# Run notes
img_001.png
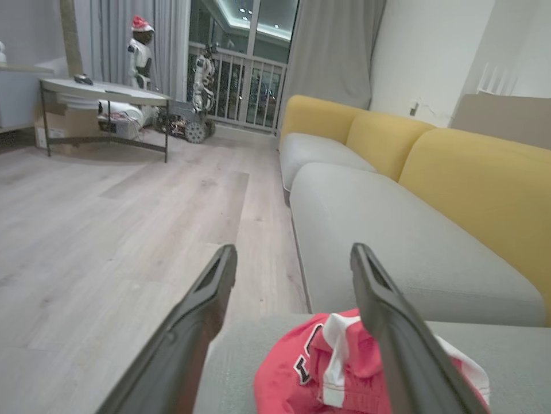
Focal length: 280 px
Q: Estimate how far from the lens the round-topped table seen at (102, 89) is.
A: 1.93 m from the camera.
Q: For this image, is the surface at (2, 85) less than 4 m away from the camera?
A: Yes
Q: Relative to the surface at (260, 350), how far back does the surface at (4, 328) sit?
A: The surface at (4, 328) is farther by 0.35 m.
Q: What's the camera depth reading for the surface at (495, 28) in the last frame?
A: About 1.61 m.
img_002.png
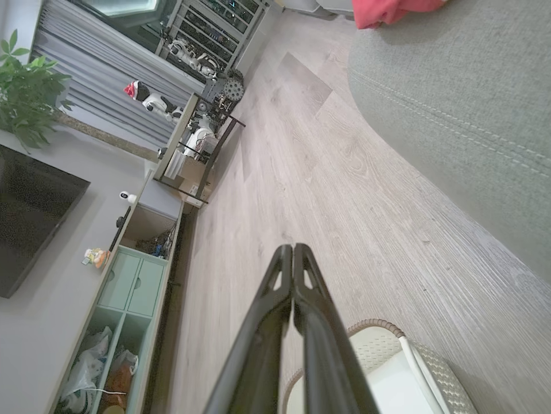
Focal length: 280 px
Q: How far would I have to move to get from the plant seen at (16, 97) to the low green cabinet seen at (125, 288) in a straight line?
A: Straight line: 2.63 m.
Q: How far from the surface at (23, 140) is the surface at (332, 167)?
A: I'd say 3.09 m.
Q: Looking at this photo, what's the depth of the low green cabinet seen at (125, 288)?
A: It's roughly 1.69 m from the lens.
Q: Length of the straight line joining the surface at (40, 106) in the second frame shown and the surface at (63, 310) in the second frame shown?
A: Straight line: 2.31 m.
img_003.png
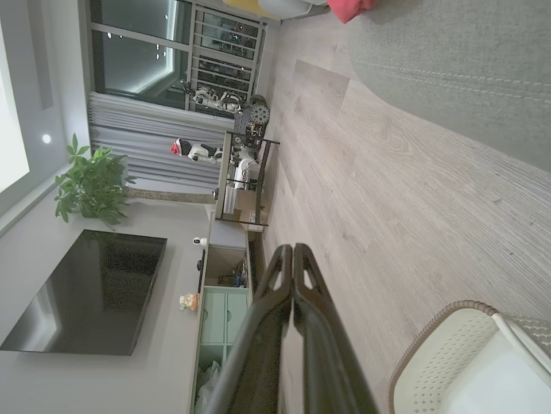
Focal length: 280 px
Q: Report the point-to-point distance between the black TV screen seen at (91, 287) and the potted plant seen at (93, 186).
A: 1.55 m or so.
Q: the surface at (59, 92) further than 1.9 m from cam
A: Yes
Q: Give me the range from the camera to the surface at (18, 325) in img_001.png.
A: Somewhere near 0.77 m.
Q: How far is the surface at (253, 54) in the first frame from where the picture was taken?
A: I'd say 3.66 m.
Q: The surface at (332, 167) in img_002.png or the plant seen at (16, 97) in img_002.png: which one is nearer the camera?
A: The surface at (332, 167) in img_002.png is the nearer one.
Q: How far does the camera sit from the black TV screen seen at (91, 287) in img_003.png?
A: Looks like 2.38 m.
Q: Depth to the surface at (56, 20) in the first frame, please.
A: About 2.49 m.
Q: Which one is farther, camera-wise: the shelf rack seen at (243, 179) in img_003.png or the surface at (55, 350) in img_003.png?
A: The shelf rack seen at (243, 179) in img_003.png, it's more distant.
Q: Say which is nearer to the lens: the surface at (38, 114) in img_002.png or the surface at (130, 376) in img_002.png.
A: Closer: the surface at (130, 376) in img_002.png
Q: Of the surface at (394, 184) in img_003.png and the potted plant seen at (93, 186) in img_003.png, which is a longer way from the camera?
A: My answer is the potted plant seen at (93, 186) in img_003.png.
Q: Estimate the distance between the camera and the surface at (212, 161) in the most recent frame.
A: Somewhere near 3.69 m.
